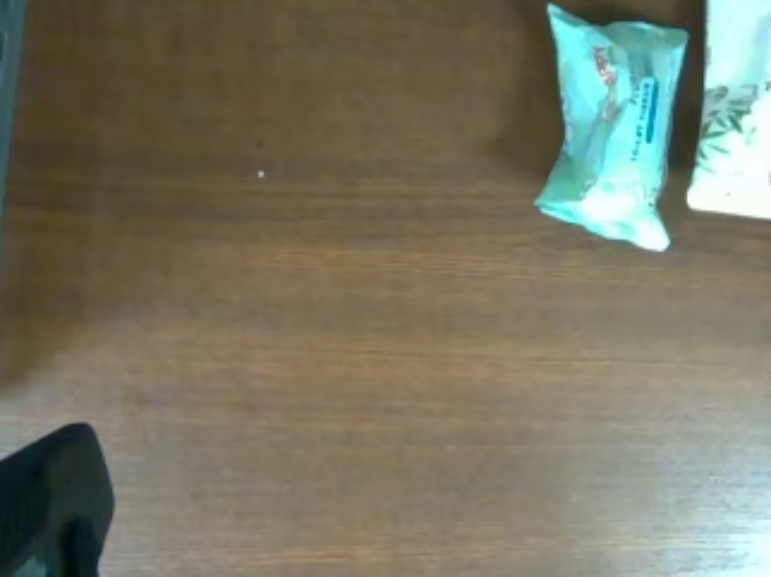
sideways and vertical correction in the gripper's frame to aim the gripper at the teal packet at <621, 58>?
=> The alignment correction needed for the teal packet at <621, 58> in the gripper frame is 6.2cm to the right and 4.4cm down.
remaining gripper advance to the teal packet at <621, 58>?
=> The approach-axis offset between the TCP and the teal packet at <621, 58> is 31.9cm.
